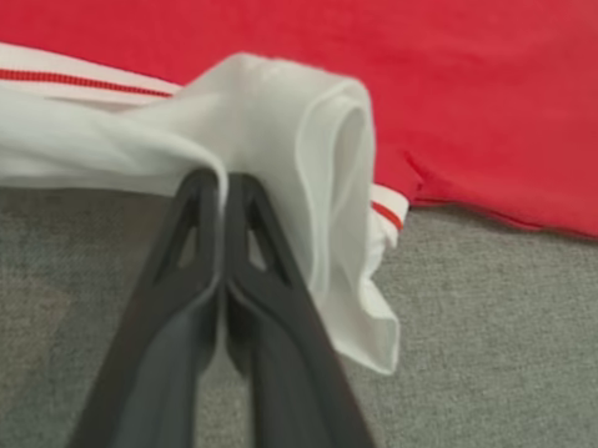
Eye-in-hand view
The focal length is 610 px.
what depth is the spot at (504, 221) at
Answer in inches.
Approximately 8 in.
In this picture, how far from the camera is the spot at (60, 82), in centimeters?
The depth is 12 cm.
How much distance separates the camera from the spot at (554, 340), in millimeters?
It's 201 mm away.
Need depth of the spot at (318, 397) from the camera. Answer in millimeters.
Depth: 69 mm.
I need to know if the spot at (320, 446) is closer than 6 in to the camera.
yes
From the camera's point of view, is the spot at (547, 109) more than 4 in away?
yes
